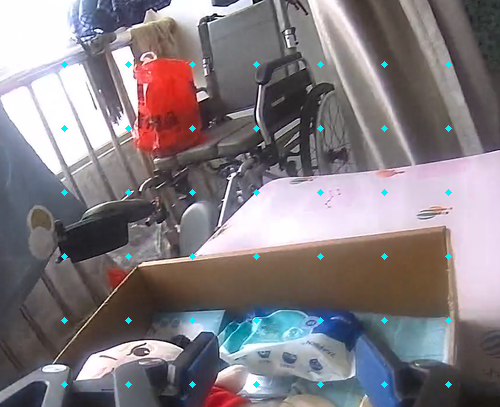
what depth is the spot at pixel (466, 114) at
3.7 ft
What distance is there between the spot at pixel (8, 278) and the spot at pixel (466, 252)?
4.9 ft
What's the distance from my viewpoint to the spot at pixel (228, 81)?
6.5 ft
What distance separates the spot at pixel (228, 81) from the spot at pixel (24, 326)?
4.5 ft
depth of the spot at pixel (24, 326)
5.0 ft
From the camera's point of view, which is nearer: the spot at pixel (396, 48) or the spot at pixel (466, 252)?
the spot at pixel (466, 252)
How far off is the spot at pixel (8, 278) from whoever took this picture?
4.7 ft
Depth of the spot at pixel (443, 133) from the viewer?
3.9 ft
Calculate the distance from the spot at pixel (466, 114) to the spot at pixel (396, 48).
0.9 ft
